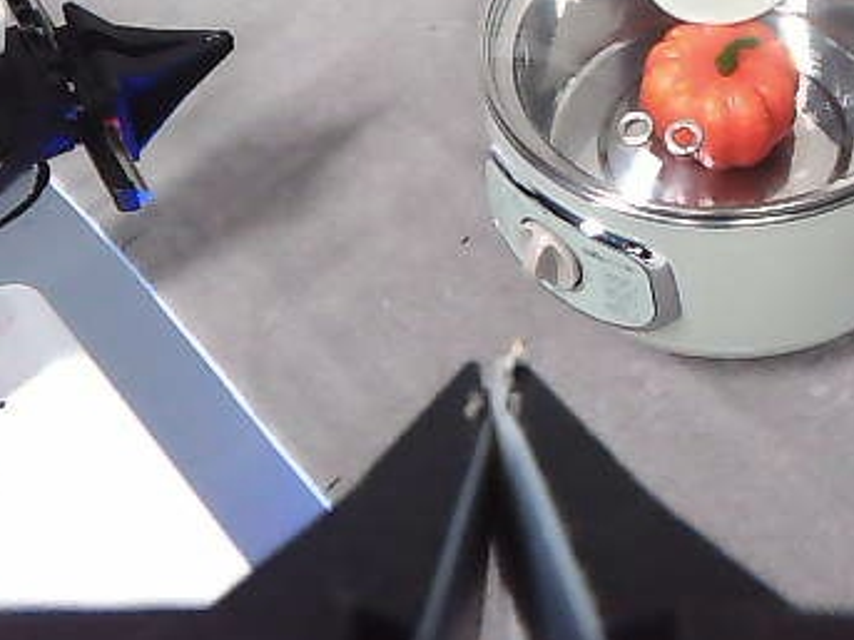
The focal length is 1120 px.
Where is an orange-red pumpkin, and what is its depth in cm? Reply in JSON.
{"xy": [723, 90], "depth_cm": 55.1}
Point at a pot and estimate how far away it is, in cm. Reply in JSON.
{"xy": [775, 250], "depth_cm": 47.8}
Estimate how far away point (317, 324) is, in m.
0.631
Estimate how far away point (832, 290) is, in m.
0.509
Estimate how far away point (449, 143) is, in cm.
69.8
